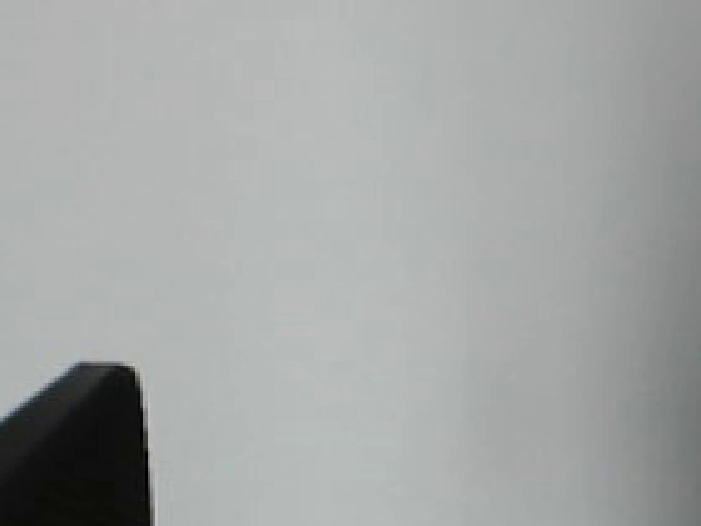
If I'm looking through this camera, how far away is the point at (589, 279)?
[a] 15.7 centimeters
[b] 24.4 centimeters
[c] 59.6 centimeters
[d] 38.2 centimeters

d

how far away is the point at (339, 294) from the camera in this shot
[a] 39.5 centimeters
[b] 183.3 centimeters
[c] 85.1 centimeters

a

What depth does the camera see the point at (68, 361) at?
[a] 40.8 centimeters
[b] 88.6 centimeters
[c] 18.8 centimeters
[d] 192.1 centimeters

a

How far away from the viewer does the point at (256, 319) sit?
[a] 39.9 centimeters
[b] 26.2 centimeters

a

Give the depth of the point at (56, 93) relative to the camera.
[a] 41.2 centimeters
[b] 19.6 centimeters

a

Let me check the distance from the point at (339, 294) to the point at (56, 93).
[a] 11.3 centimeters
[b] 6.4 centimeters

a

Find the distance between the point at (399, 221) and the camera.
[a] 25.4 centimeters
[b] 39.2 centimeters

b

